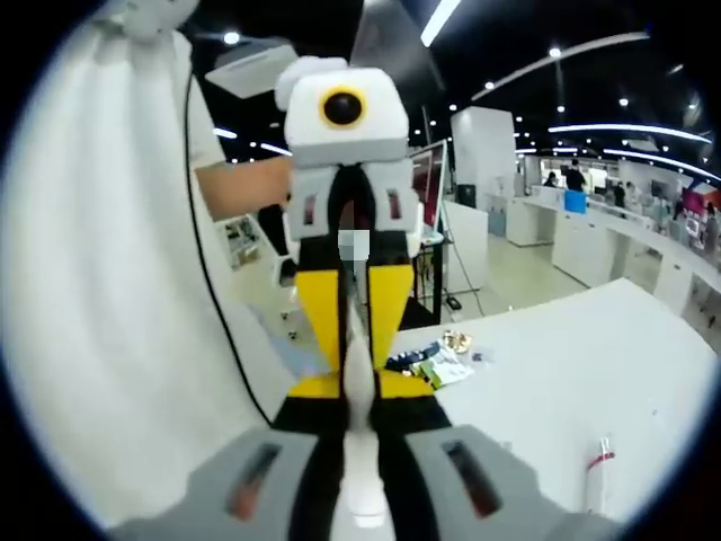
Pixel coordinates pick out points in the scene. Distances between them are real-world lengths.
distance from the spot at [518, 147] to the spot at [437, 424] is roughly 253.6 inches
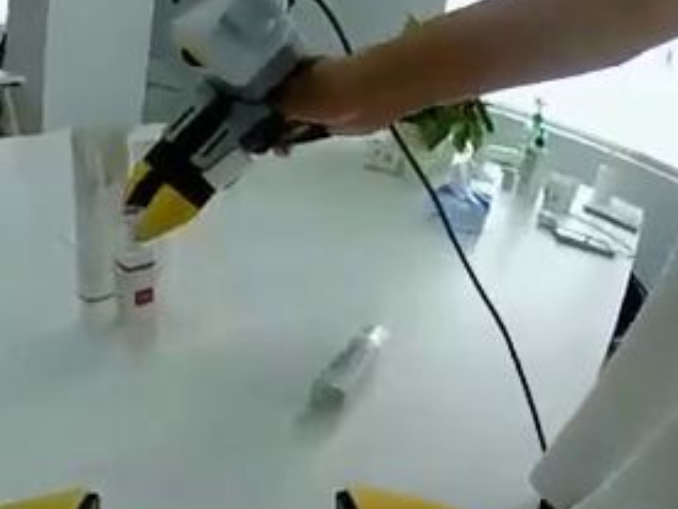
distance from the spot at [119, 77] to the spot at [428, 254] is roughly 98.9 inches
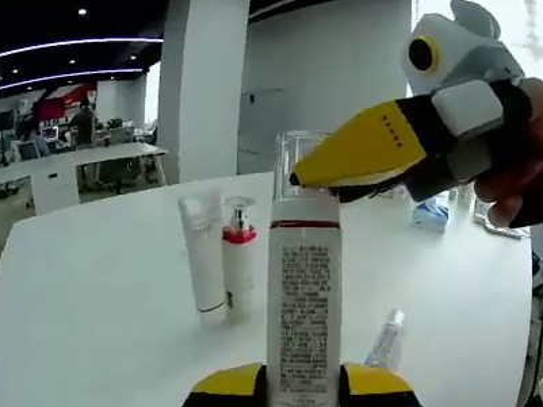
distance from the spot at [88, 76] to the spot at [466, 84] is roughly 281.4 inches
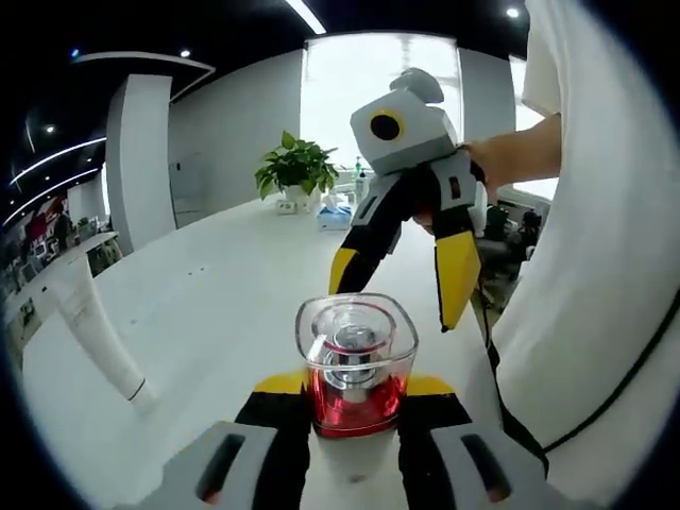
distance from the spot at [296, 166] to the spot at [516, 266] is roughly 61.0 inches
